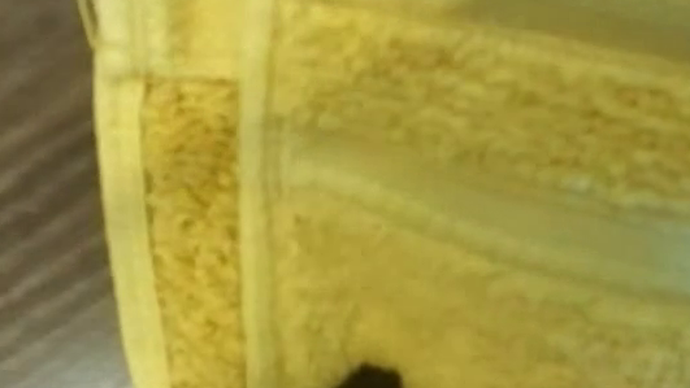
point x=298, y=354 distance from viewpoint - 14.8 cm
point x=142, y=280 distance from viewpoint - 15.1 cm
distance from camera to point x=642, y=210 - 12.9 cm
